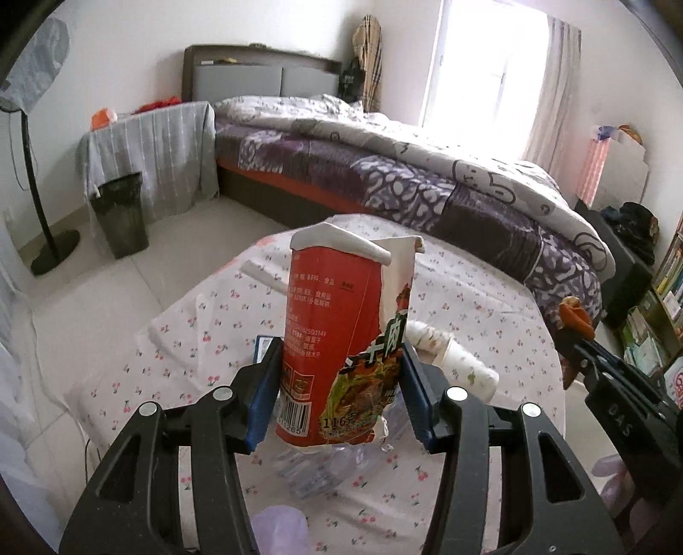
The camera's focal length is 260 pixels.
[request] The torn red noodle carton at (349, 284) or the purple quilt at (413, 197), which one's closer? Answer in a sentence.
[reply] Checking the purple quilt at (413, 197) against the torn red noodle carton at (349, 284), the one with less depth is the torn red noodle carton.
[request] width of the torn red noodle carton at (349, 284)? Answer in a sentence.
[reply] Measured across, the torn red noodle carton at (349, 284) comes to 4.6 cm.
